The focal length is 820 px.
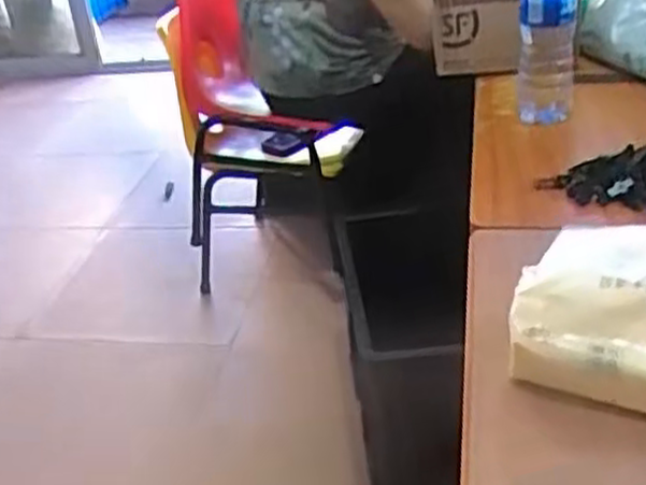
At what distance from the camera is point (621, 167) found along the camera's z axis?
0.87 meters

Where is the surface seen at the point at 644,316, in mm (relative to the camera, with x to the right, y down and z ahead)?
(219, 51, 567)

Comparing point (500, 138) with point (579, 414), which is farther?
point (500, 138)

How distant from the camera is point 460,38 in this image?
124.2cm

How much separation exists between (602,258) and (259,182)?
130.1 cm

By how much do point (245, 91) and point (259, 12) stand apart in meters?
0.17

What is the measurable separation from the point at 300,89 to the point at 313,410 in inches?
26.75

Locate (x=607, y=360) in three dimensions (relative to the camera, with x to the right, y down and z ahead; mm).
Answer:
(195, 81, 568)

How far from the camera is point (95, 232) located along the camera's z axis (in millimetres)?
2385

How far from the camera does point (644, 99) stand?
43.33 inches

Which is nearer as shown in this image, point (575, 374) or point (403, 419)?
point (575, 374)

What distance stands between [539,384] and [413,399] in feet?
2.10

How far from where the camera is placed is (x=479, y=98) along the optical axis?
1.21 metres

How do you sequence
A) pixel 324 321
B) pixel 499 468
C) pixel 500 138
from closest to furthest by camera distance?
1. pixel 499 468
2. pixel 500 138
3. pixel 324 321

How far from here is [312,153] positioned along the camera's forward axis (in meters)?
1.91

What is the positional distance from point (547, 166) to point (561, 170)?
0.02 metres

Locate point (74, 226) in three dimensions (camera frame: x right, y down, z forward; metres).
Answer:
(-0.766, -0.050, 2.502)

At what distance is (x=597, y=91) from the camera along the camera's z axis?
113.4 cm

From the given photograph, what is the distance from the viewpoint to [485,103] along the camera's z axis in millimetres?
1173

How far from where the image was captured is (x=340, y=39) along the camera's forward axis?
157.8 cm

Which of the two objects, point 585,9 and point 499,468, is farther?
point 585,9

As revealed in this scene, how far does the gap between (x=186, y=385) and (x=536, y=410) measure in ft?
4.42

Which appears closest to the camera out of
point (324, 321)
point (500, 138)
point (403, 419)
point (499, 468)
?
point (499, 468)
